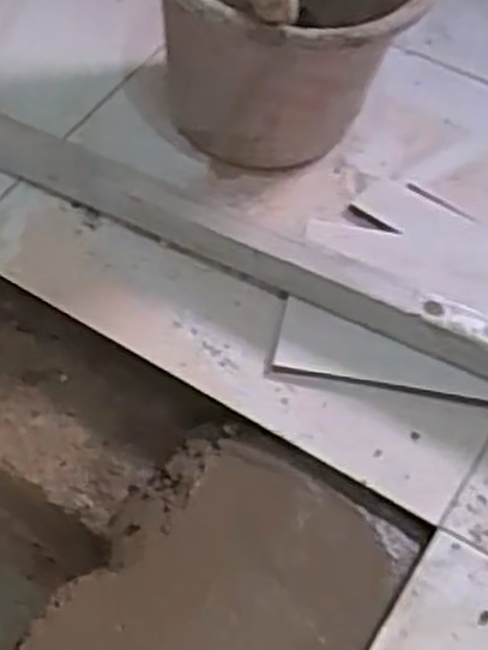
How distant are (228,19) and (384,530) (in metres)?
0.429

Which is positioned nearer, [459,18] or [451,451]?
[451,451]

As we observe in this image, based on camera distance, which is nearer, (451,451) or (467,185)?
(451,451)

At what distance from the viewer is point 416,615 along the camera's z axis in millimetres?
676

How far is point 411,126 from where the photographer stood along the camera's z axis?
99.5 cm

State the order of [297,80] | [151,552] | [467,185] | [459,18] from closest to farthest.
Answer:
1. [151,552]
2. [297,80]
3. [467,185]
4. [459,18]

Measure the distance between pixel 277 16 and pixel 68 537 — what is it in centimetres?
47.3

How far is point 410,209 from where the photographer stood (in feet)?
3.046

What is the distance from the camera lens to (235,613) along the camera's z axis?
0.677 metres

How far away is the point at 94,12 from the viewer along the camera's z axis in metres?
1.125

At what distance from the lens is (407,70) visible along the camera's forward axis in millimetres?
1041

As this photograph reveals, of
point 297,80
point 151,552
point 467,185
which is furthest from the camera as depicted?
point 467,185

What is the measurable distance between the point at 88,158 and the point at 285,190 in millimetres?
198

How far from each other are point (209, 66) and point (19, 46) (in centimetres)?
41.0

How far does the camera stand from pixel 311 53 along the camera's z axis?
0.776 m

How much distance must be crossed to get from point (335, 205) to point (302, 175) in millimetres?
48

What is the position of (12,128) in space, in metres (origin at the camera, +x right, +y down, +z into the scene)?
(-0.229, -0.192, 0.898)

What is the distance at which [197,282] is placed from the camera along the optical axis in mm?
851

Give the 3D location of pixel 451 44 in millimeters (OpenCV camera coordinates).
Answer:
(218, -297, 1058)

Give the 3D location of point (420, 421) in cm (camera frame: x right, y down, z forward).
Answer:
(14.4, 8.2, 77.6)

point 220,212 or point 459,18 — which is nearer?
point 220,212

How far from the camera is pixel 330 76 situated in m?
0.804

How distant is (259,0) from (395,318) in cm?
27.6
